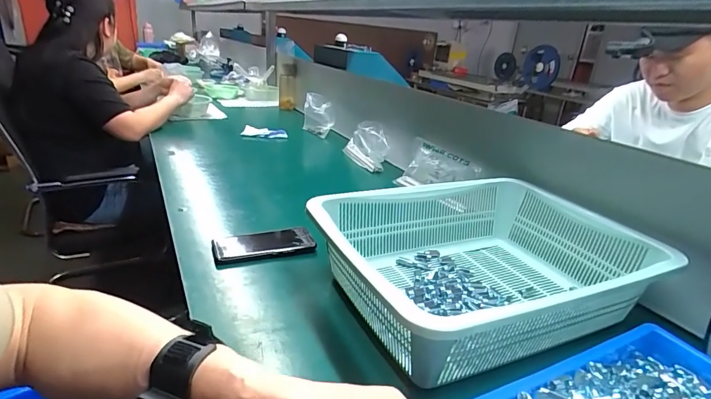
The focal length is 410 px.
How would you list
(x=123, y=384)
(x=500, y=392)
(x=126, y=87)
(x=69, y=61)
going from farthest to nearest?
(x=126, y=87)
(x=69, y=61)
(x=500, y=392)
(x=123, y=384)

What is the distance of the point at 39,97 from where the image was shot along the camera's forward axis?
1225mm

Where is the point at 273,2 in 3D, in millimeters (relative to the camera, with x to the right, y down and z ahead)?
(-306, -741, 1543)

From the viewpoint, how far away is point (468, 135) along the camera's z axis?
1.23 meters

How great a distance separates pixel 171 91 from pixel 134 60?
1.14 meters

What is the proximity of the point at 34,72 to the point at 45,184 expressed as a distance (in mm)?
331

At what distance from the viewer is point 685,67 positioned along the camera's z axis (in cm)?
95.6

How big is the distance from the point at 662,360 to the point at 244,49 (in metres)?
2.46

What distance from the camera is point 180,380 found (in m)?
0.28

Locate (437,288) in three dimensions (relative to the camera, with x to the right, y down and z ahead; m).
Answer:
(0.118, 0.128, 0.597)

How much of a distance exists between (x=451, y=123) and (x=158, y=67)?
5.540ft

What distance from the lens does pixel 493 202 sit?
749mm

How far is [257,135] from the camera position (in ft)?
4.39

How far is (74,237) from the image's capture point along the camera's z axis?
4.346 ft

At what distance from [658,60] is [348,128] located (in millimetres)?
960

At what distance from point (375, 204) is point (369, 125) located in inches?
23.70

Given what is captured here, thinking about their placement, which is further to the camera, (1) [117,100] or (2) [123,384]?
(1) [117,100]

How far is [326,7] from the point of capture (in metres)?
1.12

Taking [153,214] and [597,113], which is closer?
[597,113]

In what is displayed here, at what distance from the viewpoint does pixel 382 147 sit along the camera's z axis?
1.13 m

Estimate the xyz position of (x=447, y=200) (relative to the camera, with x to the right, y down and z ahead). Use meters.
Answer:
(0.160, 0.002, 0.716)

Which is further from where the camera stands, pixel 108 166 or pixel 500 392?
pixel 108 166

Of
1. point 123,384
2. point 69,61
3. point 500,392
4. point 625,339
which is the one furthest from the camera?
point 69,61
